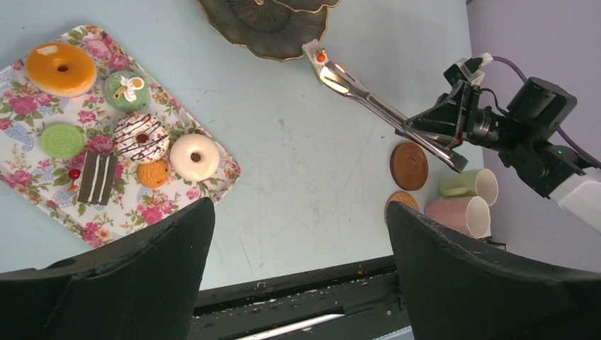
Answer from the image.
Q: Depth of the white doughnut near (195, 152) from the viewer?
Options: 0.448 m | 0.641 m
A: 0.448 m
Q: Depth of the green disc near (63, 143) from the viewer?
Options: 0.614 m | 0.382 m | 0.238 m | 0.148 m
A: 0.382 m
Q: Is the target, the green disc near (63, 143), left or right of where the fingers are?
Options: right | left
A: left
Q: How big is the sideways gap from the hand to the white doughnut near (195, 152), and which way?
Options: 0.155 m right | 0.155 m left
A: 0.155 m left
